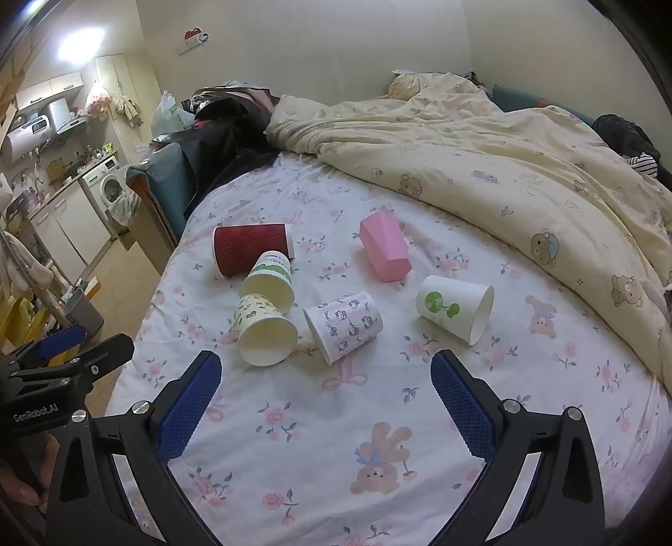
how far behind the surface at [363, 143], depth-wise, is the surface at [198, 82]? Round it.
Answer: 0.55 metres
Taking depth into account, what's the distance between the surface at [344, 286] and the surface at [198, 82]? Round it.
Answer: 1.72 metres
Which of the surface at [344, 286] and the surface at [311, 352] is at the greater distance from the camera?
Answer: the surface at [344, 286]
